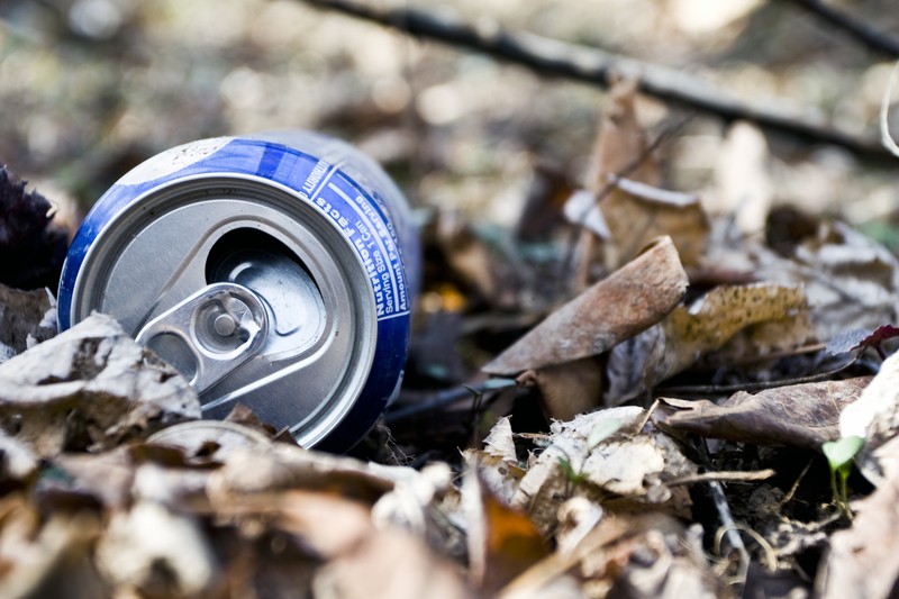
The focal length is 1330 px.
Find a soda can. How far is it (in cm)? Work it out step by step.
Location: (261, 275)
Endpoints: (92, 208), (406, 339)
Size in pixels = √((406 - 92)² + (339 - 208)²) = 340 px
Actual size ≈ 6.1 cm
Depth = focal length × actual size / size in pixels = 1330 × 6.1 / 340 = 23.9 cm
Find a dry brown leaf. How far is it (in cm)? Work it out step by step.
Location: (768, 415)
Endpoints: (657, 421), (860, 395)
Size in pixels = √((860 - 657)² + (421 - 395)²) = 205 px
Actual size ≈ 3.4 cm
Depth = focal length × actual size / size in pixels = 1330 × 3.4 / 205 = 22.1 cm
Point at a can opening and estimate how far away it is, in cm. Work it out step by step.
Location: (272, 286)
Endpoints: (226, 233), (317, 339)
Size in pixels = √((317 - 226)² + (339 - 233)²) = 140 px
Actual size ≈ 2.6 cm
Depth = focal length × actual size / size in pixels = 1330 × 2.6 / 140 = 24.7 cm
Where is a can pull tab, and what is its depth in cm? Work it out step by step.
Location: (209, 333)
Endpoints: (156, 352), (265, 312)
Size in pixels = √((265 - 156)² + (352 - 312)²) = 116 px
Actual size ≈ 2.1 cm
Depth = focal length × actual size / size in pixels = 1330 × 2.1 / 116 = 24.1 cm
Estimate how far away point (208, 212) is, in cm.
23.8
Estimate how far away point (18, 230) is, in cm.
25.2
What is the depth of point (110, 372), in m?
0.217
